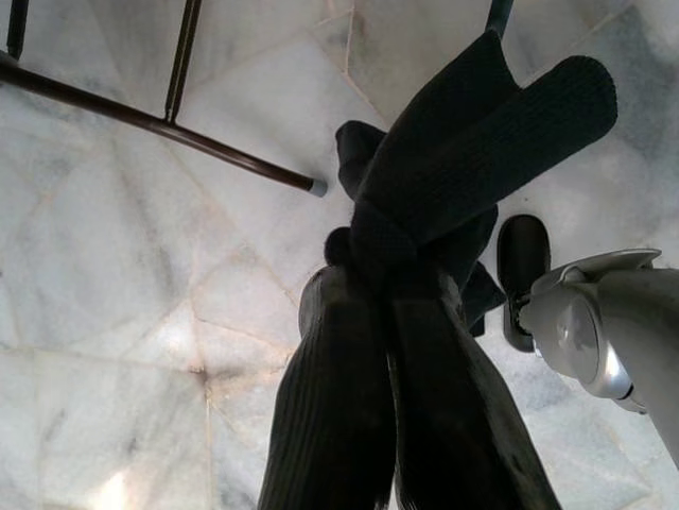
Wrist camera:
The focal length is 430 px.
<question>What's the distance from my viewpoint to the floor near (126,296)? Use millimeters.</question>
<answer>767 millimeters.</answer>
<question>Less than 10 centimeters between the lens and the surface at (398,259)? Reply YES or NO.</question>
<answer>YES.</answer>
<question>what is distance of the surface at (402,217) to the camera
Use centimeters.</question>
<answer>8.3 centimeters.</answer>
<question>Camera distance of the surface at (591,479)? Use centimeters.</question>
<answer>61.7 centimeters.</answer>
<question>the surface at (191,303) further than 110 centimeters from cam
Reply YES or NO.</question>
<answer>NO.</answer>
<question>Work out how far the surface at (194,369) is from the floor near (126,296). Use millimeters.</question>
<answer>181 millimeters.</answer>
